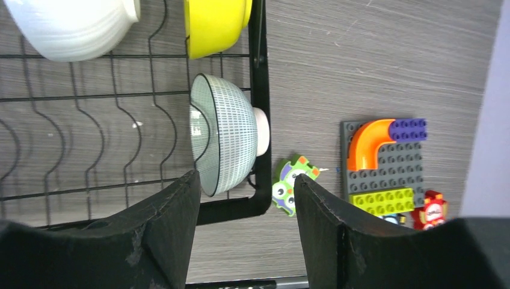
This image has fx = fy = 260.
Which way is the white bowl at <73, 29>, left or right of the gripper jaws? left
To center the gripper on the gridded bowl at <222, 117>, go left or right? left
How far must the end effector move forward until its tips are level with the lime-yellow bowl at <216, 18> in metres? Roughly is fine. 0.12
